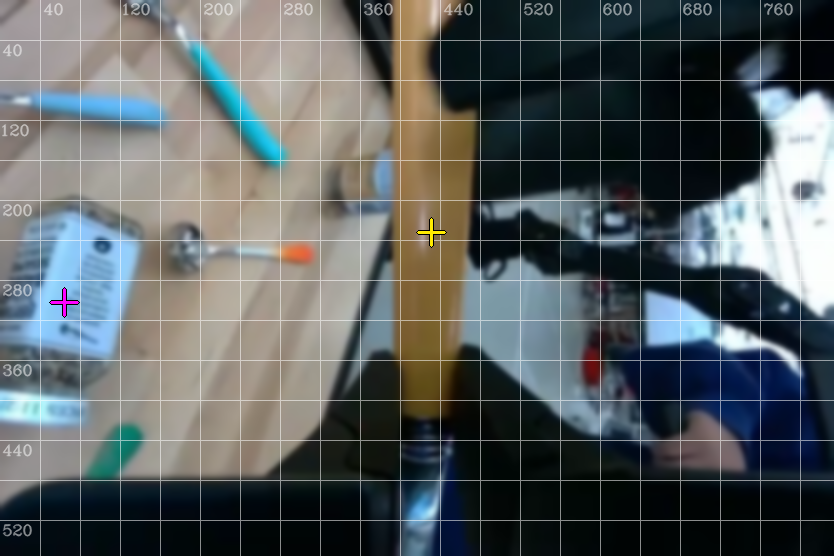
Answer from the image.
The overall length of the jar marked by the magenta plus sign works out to 10 centimetres.
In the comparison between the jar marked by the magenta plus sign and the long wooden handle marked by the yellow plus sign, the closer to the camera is the long wooden handle.
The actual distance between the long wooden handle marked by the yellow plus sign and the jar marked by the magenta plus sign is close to 20 centimetres.
